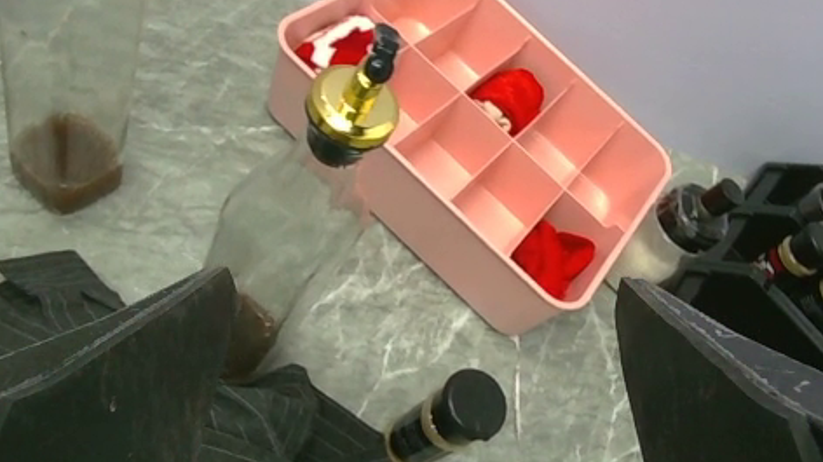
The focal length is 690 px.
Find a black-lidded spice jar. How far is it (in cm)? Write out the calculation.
Pixel: (462, 414)
Edges: (431, 395), (457, 450)
Apparent size = sqrt((457 - 431)^2 + (450 - 395)^2) = 61 px
True size ≈ 3.5 cm
Depth = focal length * true size / apparent size = 690 * 3.5 / 61 = 39.6 cm
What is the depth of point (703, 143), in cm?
79.0
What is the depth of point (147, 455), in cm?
10.8
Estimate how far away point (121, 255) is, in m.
0.449
